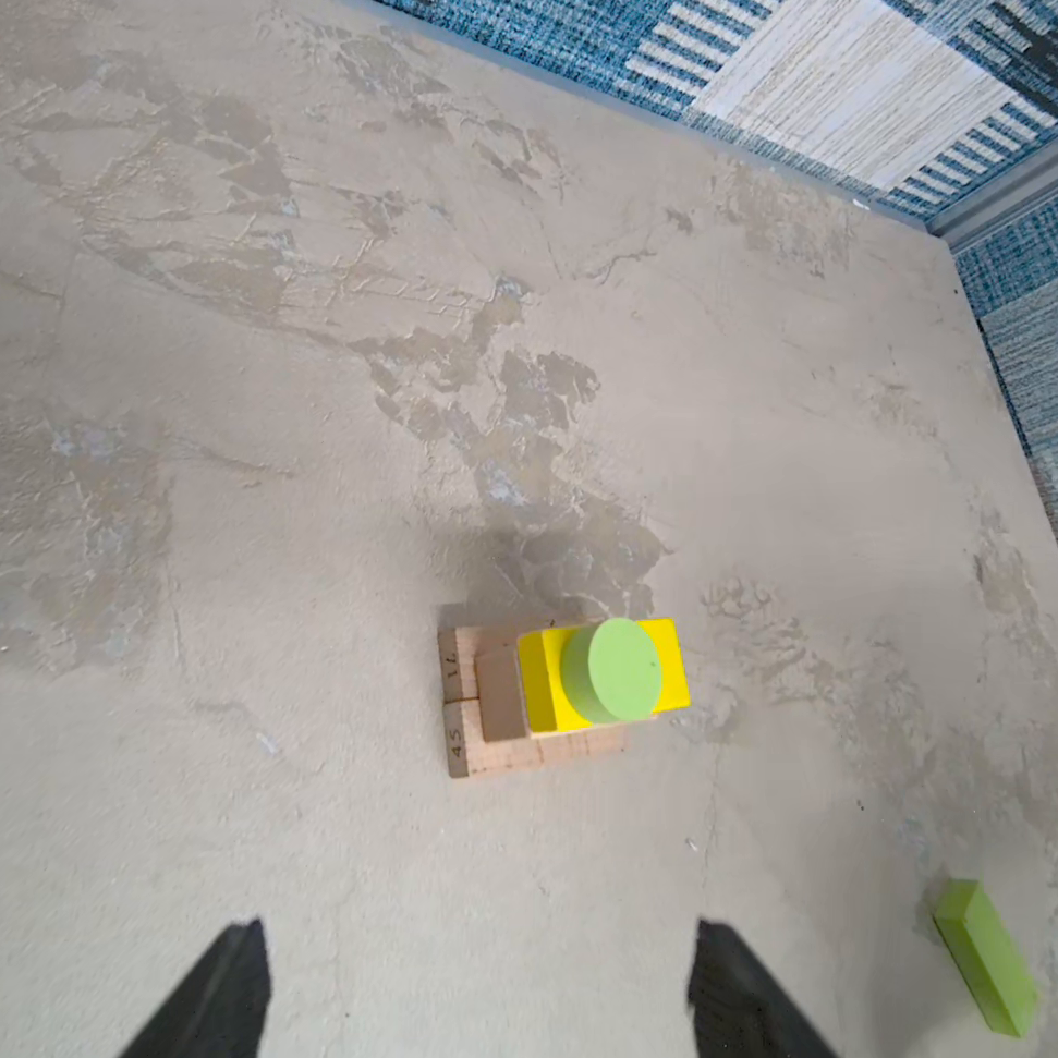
Question: Planning a pinch grasp on the lime green disc at (612, 657): how wide is it, in cm?
Answer: 3 centimetres

Question: Which one is less deep in the scene, the lime green disc at (612, 657) or the lime green bar at (983, 948)?
[A] the lime green disc
[B] the lime green bar
Answer: A

